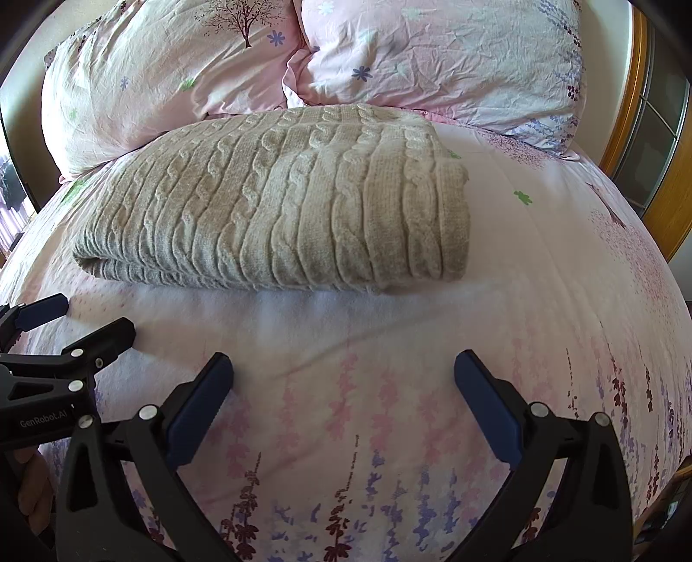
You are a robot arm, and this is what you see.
What is the distance between the camera and point (263, 146)? [centimeters] Digits only. -> 13.5
What is the distance between the camera and point (131, 166)? [centimeters] Digits only. -> 14.4
Give the depth of point (327, 180) relative to the camera. [centimeters] Digits only. -> 11.1
Find the distance between point (303, 201) and the camera. [centimeters] Digits only. -> 10.9
Point (286, 141) is it farther from camera than point (206, 493)? Answer yes or no. -> yes
